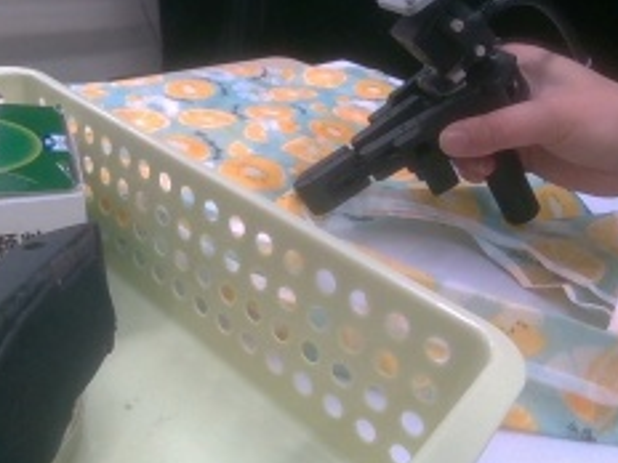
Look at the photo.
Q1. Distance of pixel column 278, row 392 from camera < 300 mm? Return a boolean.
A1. true

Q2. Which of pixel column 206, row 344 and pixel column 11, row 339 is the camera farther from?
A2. pixel column 206, row 344

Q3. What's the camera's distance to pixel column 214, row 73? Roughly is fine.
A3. 570 mm

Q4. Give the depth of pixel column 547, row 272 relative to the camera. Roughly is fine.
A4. 347 mm

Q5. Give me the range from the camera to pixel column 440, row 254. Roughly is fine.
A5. 351 mm

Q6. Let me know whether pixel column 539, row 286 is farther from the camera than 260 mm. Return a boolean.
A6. true

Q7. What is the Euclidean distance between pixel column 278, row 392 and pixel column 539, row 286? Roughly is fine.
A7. 179 mm

